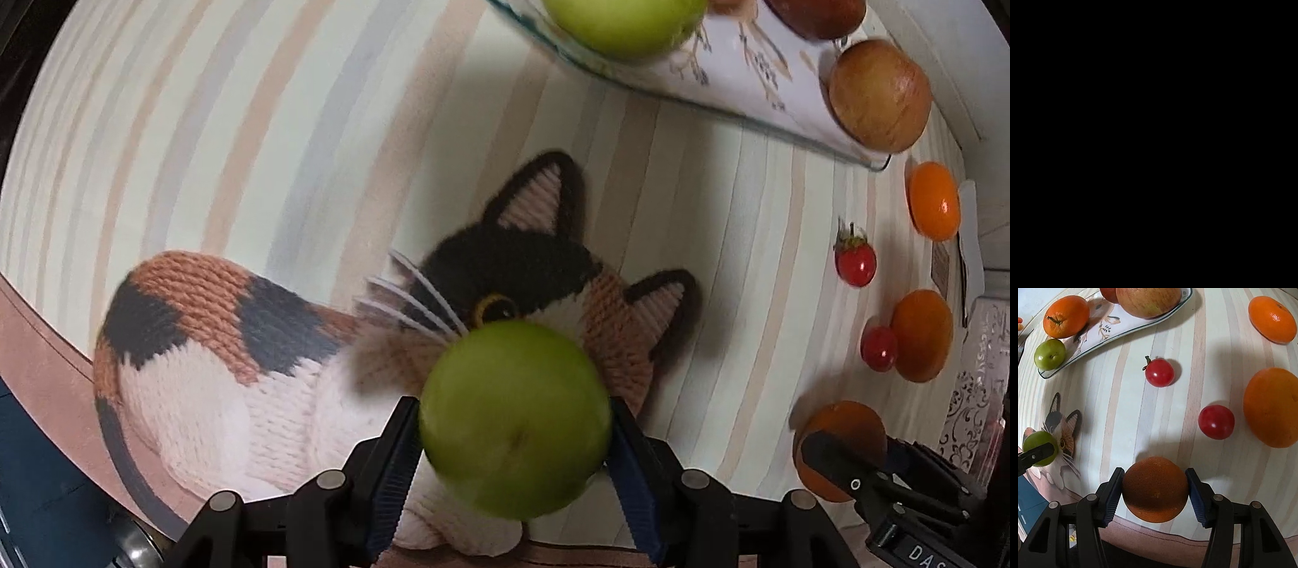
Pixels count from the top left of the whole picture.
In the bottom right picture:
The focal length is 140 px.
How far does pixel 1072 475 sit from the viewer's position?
0.561 feet

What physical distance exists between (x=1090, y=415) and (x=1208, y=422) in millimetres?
136

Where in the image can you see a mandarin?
(1272,321)

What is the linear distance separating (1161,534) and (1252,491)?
12.1 cm

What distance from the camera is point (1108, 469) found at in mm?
152

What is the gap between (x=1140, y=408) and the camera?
5.49 inches

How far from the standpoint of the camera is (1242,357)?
0.110 meters

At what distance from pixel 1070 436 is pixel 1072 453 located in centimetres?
2.5

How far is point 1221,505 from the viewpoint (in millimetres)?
63

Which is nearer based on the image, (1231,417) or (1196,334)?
(1231,417)

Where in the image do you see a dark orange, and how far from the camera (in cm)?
[1155,488], 8.4 cm

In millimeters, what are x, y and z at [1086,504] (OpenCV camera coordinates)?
(-41, 43, 61)

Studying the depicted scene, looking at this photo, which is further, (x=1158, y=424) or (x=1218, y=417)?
(x=1158, y=424)

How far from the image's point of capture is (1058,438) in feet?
0.584

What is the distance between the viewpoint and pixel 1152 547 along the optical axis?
5.43 inches

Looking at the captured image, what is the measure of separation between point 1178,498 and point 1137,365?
135 millimetres

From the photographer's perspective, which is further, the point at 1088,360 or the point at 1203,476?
the point at 1088,360

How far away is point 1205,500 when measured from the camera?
7.0 cm

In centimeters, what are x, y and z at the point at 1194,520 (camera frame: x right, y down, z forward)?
(4.2, 10.3, 12.4)

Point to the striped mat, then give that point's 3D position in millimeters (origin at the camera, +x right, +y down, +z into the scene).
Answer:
[1122, 408], at (-39, -21, 145)
